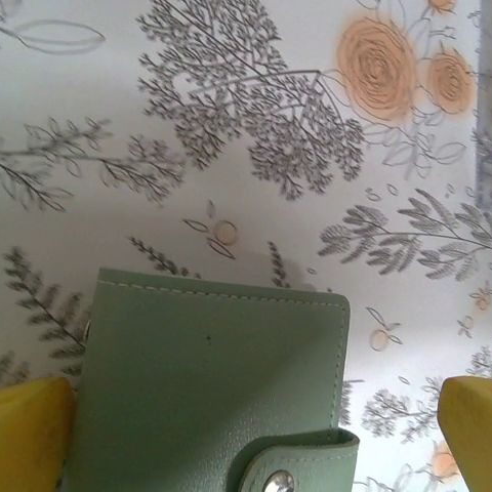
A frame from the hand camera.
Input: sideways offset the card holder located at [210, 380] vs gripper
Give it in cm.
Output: left: 1.5cm
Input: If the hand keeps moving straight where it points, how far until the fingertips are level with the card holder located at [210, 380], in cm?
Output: approx. 0.6cm
